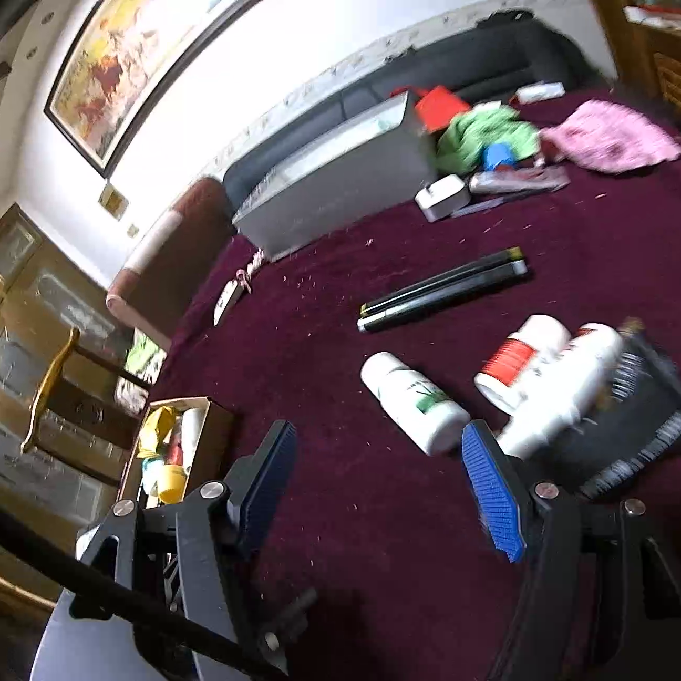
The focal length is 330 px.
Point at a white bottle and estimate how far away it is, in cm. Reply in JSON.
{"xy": [433, 421], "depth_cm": 16.4}
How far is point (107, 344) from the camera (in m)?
2.333
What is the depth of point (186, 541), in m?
0.053
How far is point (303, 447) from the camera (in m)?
0.246
